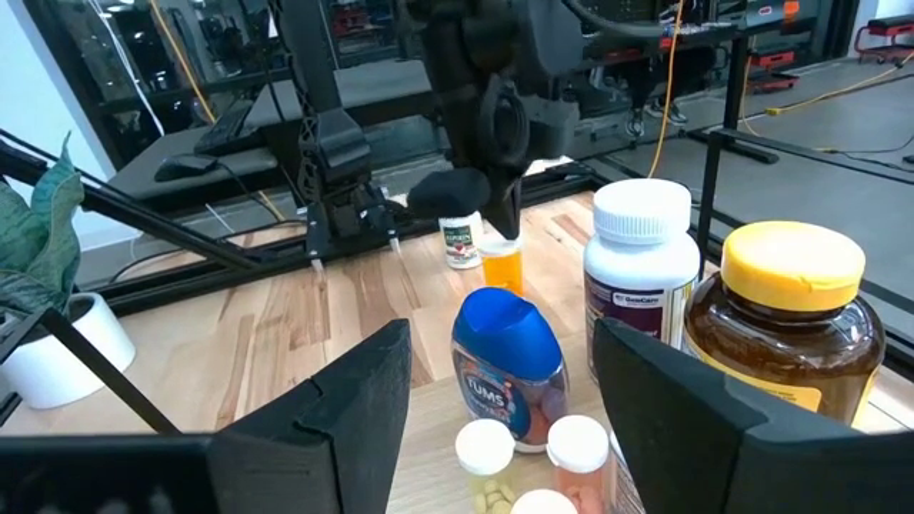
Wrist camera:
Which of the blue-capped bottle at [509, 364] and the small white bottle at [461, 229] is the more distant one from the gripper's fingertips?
the small white bottle
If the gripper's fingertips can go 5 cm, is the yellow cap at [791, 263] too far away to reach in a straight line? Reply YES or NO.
YES
